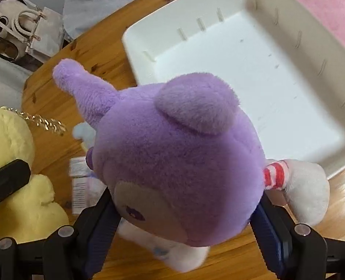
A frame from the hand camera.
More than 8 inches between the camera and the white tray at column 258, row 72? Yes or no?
Yes
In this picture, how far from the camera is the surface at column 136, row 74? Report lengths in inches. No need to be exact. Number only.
11
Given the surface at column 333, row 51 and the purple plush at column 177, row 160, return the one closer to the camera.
purple plush at column 177, row 160
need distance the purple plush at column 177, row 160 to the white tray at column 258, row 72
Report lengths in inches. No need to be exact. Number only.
11
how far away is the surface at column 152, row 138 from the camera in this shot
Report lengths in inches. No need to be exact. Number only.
3
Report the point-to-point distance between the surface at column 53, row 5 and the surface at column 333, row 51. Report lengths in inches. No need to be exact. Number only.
48
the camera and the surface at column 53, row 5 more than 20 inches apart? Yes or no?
Yes
